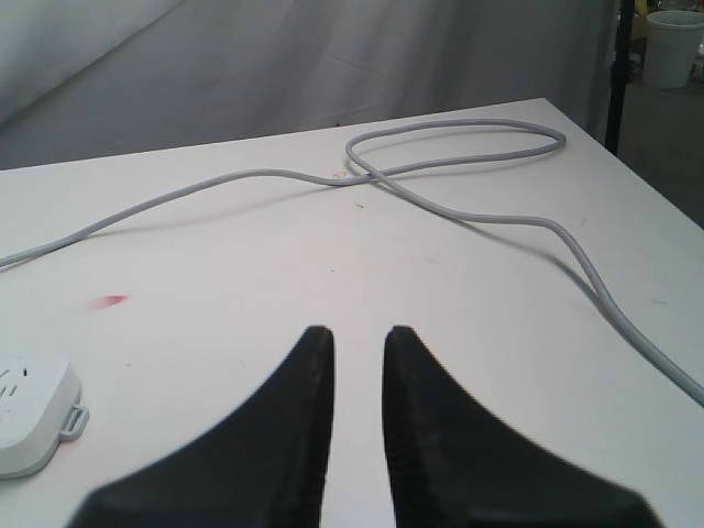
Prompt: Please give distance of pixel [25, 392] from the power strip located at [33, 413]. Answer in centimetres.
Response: 1.9 cm

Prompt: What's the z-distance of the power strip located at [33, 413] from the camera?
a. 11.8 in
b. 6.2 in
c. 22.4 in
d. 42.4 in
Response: a

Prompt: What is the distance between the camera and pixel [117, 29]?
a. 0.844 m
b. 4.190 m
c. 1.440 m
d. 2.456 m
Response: a

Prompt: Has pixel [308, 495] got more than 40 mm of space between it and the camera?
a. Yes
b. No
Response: a

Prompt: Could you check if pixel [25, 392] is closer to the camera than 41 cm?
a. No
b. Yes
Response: b

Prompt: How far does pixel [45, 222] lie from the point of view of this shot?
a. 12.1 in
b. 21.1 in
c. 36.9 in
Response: b

